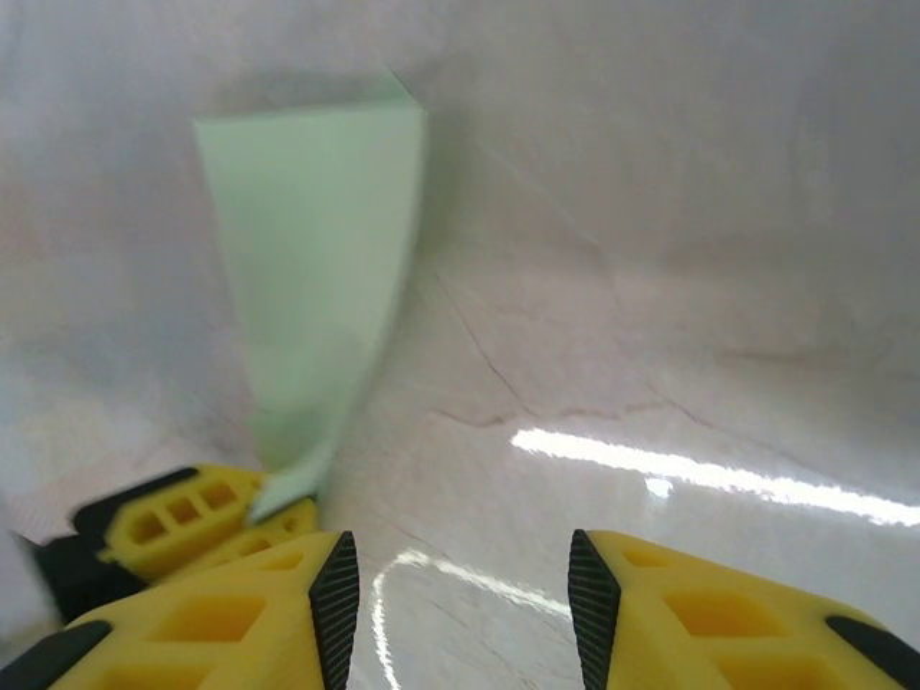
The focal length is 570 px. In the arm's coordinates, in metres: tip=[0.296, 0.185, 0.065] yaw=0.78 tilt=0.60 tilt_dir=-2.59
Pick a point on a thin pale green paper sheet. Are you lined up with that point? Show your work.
Thin pale green paper sheet: pixel (314, 186)
Where the gripper would land if lowered vertically: (586, 431)
Gap right in the image ~ -0.084 m
Gap up in the image ~ 0.055 m
Image right, in the arm's axes = (cos(yaw), sin(yaw)) = (cos(0.78), sin(0.78)) = (0.711, 0.703)
Image up, in the arm's axes = (-sin(yaw), cos(yaw)) = (-0.703, 0.711)
Move = gap right * image right + gap up * image up = -0.084 * (0.711, 0.703) + 0.055 * (-0.703, 0.711) = (-0.098, -0.020) m
New position = tip + move = (0.296, 0.185) + (-0.098, -0.020) = (0.198, 0.165) m
Distance to move = sqrt((-0.098)**2 + (-0.020)**2) = 0.100 m
Lined up (within 0.02 m)? 0.100 >= 0.02, so no
